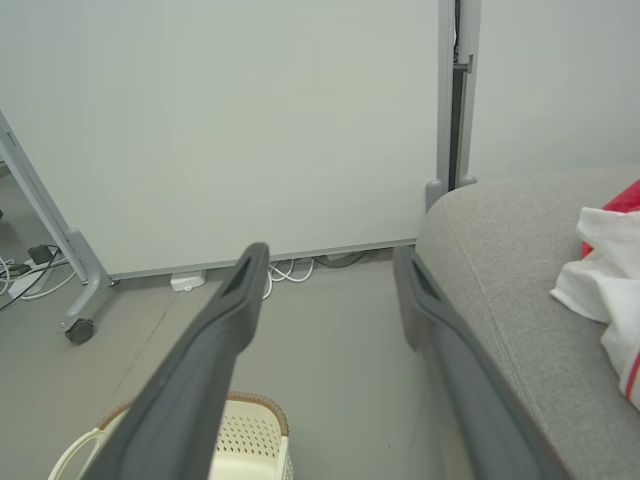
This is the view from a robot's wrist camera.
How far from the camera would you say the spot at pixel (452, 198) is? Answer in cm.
48.7 cm

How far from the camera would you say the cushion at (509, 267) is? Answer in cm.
32.0 cm

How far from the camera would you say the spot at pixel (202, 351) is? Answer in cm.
7.1 cm

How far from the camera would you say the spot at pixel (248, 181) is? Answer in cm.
78.5 cm

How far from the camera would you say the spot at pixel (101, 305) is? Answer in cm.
97.5 cm

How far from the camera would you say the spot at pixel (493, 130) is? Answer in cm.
69.5 cm

